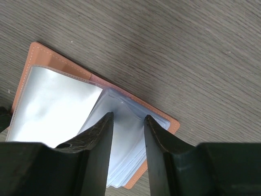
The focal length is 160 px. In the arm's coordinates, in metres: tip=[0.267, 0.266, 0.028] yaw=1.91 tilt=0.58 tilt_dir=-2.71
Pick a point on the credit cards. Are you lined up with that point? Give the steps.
Credit cards: pixel (53, 105)
Where the gripper would land: (128, 116)
Error right in the picture ≈ -0.066 m
Error up in the picture ≈ 0.012 m
Picture right, in the arm's axes = (cos(yaw), sin(yaw)) = (cos(1.91), sin(1.91)) = (-0.333, 0.943)
Picture up, in the arm's axes = (-sin(yaw), cos(yaw)) = (-0.943, -0.333)
Move = error right × picture right + error up × picture up = -0.066 × (-0.333, 0.943) + 0.012 × (-0.943, -0.333) = (0.011, -0.066) m
Goal = tip + move = (0.267, 0.266) + (0.011, -0.066) = (0.278, 0.200) m
Length of the move = √(0.011² + (-0.066)²) = 0.067 m
Lined up (within 0.02 m)? 0.067 ≥ 0.02, so no
